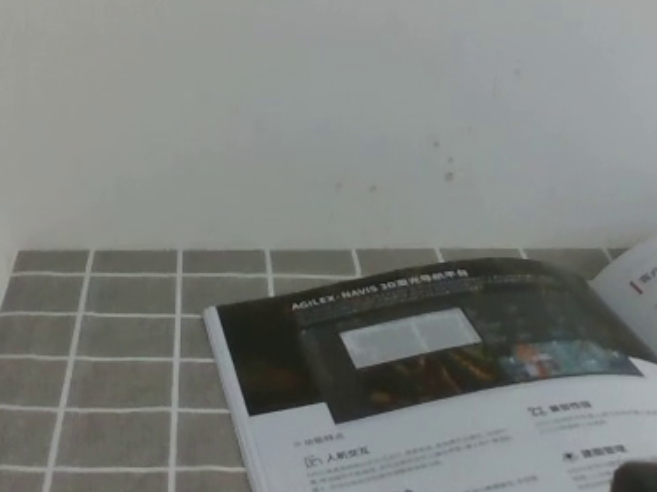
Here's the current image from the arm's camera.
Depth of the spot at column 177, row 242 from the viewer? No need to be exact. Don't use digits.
Sixty centimetres.
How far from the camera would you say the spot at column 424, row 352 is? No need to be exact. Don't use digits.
Fifty centimetres.
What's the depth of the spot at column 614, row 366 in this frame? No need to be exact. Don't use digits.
Forty-nine centimetres.
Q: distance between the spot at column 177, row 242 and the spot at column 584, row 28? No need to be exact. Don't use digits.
Twenty-five centimetres.
